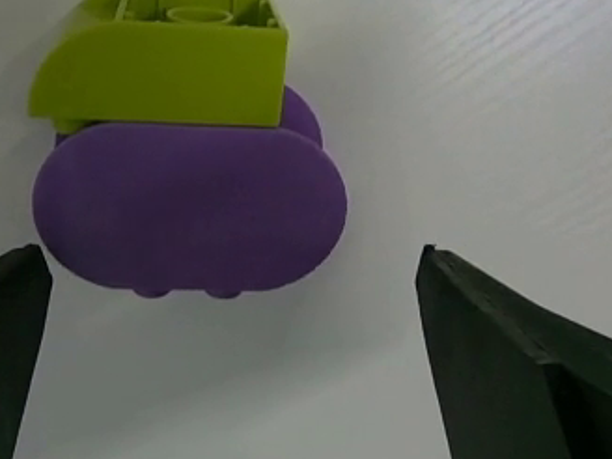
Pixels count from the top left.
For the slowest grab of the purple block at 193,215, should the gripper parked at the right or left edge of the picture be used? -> right
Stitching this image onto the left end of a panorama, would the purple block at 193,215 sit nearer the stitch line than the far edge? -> no
